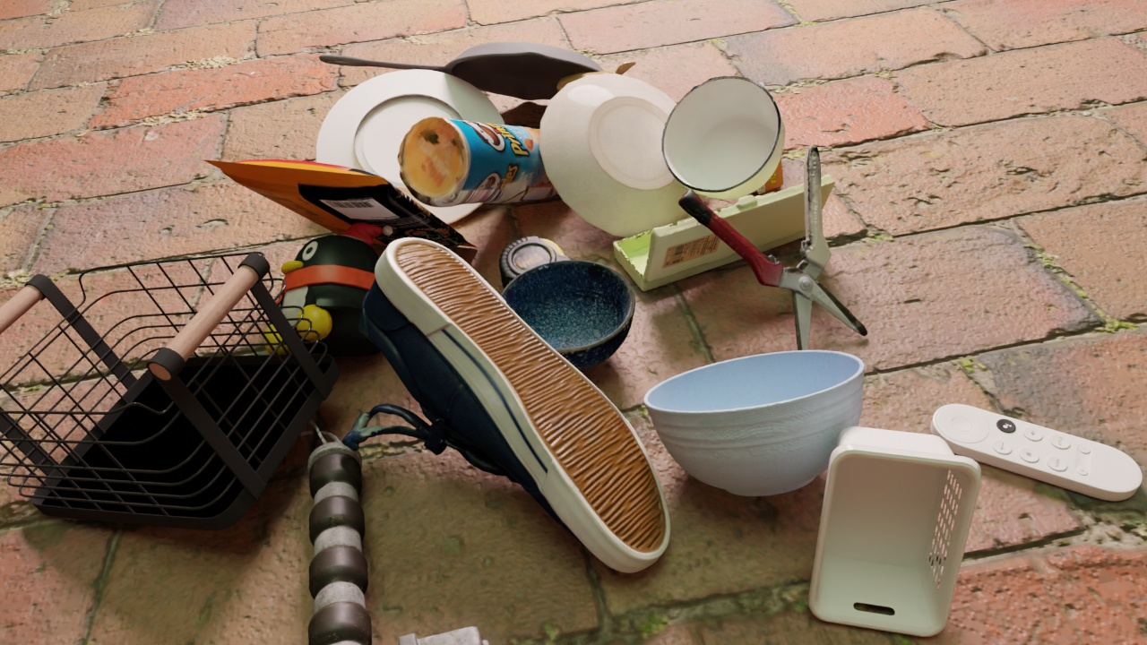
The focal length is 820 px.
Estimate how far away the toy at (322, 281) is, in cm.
71.4
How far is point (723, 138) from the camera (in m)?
0.762
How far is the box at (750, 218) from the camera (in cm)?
77.6
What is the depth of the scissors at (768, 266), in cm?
70.7
